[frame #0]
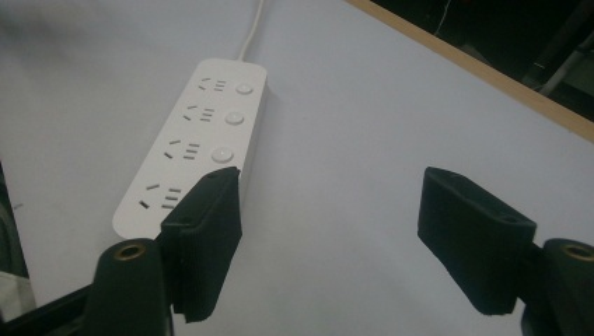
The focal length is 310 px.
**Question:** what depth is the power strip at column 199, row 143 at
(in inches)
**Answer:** 8.9

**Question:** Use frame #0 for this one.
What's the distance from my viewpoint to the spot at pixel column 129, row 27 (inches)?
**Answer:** 15.2

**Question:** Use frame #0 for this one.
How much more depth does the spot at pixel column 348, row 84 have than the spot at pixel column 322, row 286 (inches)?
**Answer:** 6.4

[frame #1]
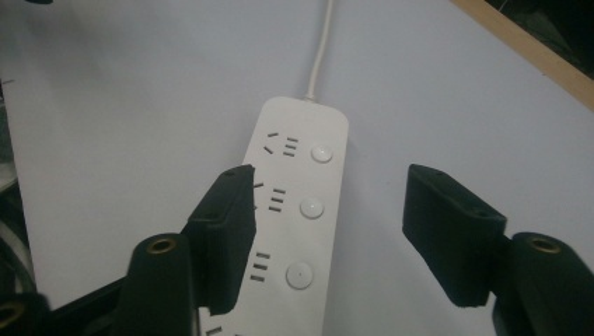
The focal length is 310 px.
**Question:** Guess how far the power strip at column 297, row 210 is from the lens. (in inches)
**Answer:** 7.5

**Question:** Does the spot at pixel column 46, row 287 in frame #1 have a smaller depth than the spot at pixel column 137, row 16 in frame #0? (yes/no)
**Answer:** yes

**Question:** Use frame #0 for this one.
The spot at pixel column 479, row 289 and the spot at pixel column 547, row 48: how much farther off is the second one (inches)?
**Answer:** 54.5

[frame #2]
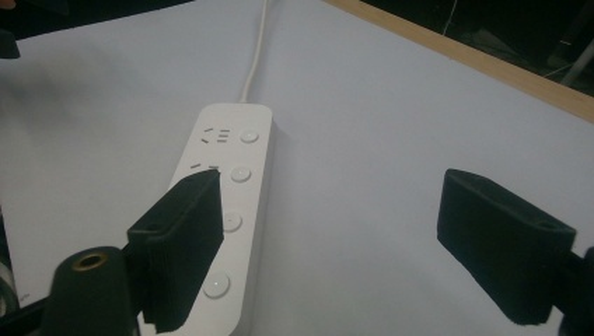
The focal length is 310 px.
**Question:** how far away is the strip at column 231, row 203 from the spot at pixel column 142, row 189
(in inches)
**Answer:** 3.8

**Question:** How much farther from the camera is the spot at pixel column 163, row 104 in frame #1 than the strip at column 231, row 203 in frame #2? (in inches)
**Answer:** 1.8

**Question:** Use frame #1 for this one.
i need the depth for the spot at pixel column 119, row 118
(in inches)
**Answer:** 9.6

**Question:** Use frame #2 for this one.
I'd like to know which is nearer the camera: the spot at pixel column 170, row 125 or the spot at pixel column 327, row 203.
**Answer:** spot at pixel column 327, row 203

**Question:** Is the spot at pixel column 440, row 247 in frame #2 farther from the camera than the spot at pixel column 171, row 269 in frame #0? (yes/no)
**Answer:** yes

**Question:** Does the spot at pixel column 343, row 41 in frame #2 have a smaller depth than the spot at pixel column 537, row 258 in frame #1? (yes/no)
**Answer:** no

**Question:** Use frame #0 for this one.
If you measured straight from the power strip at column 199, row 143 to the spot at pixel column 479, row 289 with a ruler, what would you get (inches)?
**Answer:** 7.7

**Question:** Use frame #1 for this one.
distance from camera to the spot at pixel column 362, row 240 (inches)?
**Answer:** 8.6

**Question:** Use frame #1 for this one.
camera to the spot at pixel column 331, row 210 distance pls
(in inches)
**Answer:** 7.6

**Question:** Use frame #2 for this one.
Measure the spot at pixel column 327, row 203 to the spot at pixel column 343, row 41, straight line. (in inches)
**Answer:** 11.4

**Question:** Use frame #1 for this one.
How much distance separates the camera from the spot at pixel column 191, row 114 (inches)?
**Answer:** 10.1

